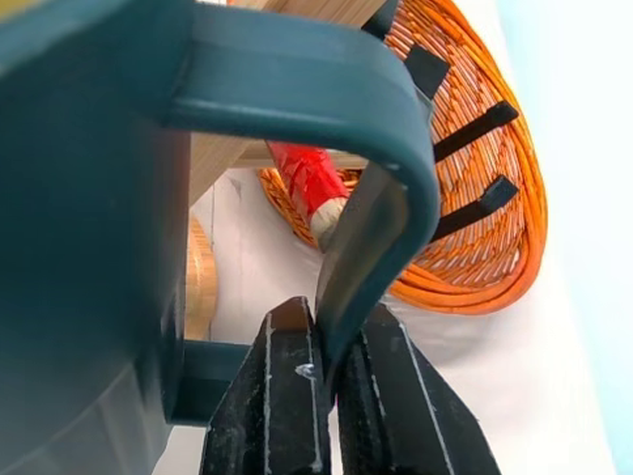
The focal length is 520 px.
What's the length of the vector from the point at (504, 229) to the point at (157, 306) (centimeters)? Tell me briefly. Roughly 31.9cm.
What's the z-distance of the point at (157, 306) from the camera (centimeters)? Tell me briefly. That's 7.7cm.
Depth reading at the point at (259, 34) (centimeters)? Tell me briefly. About 6.1cm.
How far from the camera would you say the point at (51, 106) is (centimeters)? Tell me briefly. 4.9cm.
